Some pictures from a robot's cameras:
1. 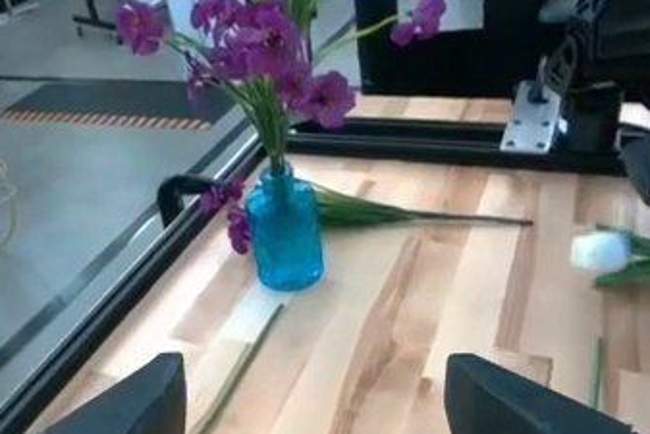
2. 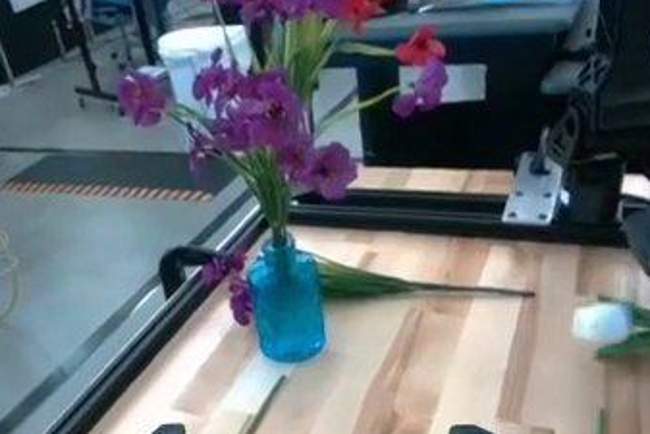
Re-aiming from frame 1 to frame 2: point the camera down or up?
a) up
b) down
a)
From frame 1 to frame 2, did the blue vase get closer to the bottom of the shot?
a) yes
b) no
a)
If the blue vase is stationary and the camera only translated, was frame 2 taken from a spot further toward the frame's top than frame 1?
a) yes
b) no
a)
